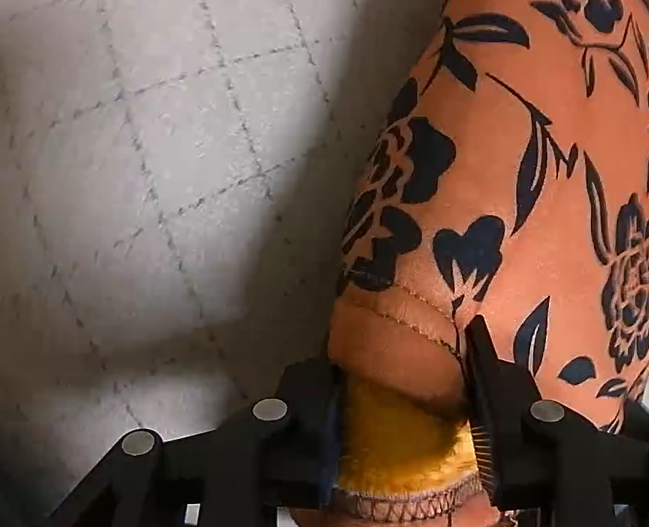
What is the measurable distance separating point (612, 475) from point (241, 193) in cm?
12.2

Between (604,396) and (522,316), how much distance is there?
7.5 centimetres

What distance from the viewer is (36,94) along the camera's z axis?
10.2cm

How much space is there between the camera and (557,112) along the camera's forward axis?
0.391 ft

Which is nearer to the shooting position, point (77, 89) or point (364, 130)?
point (77, 89)

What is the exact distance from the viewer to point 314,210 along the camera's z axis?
0.484ft

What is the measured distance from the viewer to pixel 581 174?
12.8cm

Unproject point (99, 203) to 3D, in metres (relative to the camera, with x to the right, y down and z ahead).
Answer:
(-0.064, -0.015, 0.113)

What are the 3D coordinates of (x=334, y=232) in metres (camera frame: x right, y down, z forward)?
(0.004, -0.011, 0.151)

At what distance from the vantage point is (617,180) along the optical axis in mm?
146

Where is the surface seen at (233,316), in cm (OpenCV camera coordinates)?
(-2.8, 1.6, 13.2)

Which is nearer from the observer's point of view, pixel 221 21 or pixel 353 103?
pixel 221 21

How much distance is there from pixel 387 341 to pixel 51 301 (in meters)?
0.090

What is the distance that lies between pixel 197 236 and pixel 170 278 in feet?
0.048

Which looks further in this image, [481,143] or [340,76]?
[340,76]

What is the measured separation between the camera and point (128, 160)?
0.117 meters

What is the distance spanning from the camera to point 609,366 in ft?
0.488

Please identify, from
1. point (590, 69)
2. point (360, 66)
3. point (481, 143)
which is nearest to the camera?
point (481, 143)

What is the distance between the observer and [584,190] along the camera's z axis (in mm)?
129

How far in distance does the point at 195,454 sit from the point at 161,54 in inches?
4.44

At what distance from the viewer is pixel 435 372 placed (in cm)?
9.6

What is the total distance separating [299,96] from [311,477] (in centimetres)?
12.2

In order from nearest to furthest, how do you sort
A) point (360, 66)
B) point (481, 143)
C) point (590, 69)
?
point (481, 143)
point (590, 69)
point (360, 66)
